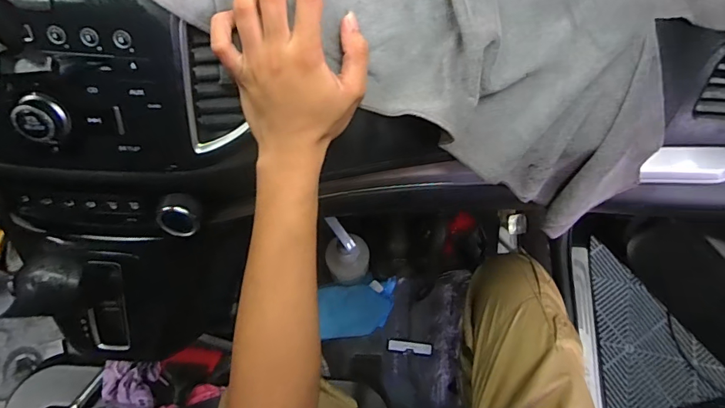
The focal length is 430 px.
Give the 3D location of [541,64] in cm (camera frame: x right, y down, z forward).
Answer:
(14.6, -11.4, 35.4)

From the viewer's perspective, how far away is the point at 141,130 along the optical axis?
1.199 ft

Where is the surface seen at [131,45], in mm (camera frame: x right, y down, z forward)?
(-173, -119, 324)

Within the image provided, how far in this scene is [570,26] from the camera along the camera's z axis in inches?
13.60

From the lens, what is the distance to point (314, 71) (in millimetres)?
319

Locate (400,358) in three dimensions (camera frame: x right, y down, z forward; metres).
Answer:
(0.083, 0.338, 0.944)

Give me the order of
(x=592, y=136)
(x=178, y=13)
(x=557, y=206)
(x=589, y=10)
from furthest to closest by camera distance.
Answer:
(x=557, y=206)
(x=592, y=136)
(x=589, y=10)
(x=178, y=13)

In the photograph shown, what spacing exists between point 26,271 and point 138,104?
0.621ft

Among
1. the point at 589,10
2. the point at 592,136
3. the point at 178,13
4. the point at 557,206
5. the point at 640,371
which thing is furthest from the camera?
the point at 640,371

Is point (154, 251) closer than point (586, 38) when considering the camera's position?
No

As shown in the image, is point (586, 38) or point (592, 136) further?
point (592, 136)

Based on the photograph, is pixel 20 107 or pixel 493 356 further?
pixel 493 356

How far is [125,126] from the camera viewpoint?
362 mm

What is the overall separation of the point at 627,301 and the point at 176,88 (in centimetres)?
142.7

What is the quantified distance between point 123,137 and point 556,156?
381mm

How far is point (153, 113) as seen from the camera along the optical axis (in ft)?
1.167

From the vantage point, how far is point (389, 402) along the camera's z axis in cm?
90.9

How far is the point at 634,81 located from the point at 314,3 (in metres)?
0.272

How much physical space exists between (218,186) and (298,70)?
0.717 ft

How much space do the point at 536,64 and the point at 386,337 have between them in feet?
2.396

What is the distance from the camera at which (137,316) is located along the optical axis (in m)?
0.501

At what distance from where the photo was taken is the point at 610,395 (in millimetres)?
1237

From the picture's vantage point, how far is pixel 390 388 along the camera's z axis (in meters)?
0.921
